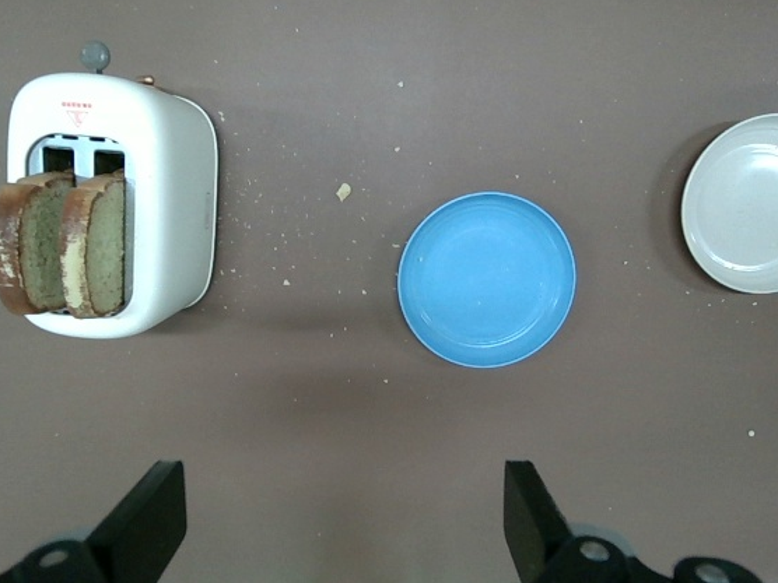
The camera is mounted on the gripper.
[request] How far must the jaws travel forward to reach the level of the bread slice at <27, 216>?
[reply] 223 millimetres.
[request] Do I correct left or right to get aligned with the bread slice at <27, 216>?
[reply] Left.
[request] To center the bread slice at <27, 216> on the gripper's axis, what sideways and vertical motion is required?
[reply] Left by 239 millimetres and up by 80 millimetres.
